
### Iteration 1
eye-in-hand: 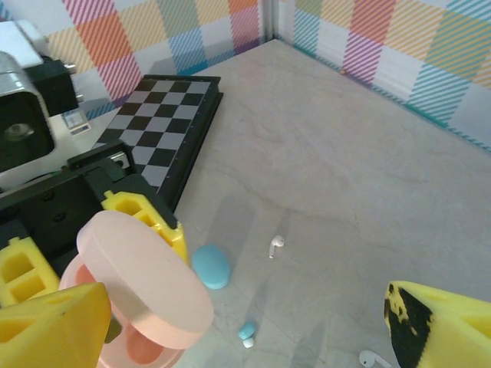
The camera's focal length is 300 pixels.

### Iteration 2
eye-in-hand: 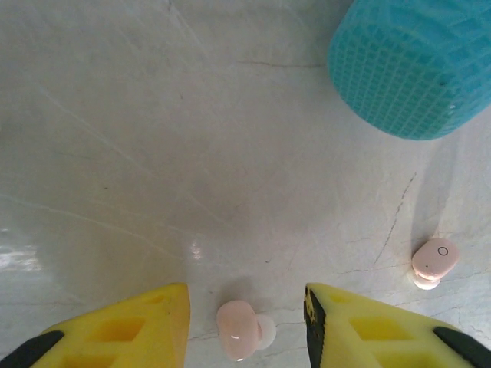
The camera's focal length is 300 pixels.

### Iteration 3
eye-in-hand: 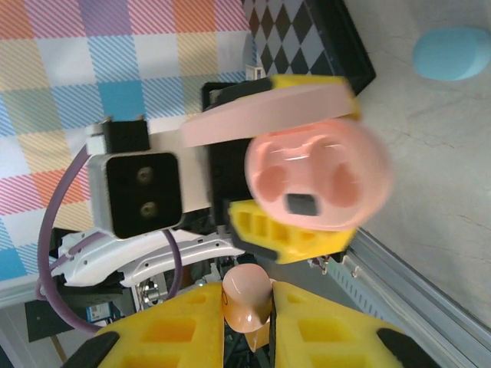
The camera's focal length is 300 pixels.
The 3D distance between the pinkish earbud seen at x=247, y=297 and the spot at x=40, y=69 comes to 684 mm.
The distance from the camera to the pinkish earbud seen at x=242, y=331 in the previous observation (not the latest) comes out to 107 mm.
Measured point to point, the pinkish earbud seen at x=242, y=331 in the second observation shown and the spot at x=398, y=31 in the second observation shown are 101 mm apart.
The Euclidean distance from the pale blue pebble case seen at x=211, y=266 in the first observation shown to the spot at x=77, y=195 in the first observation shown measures 255 mm.
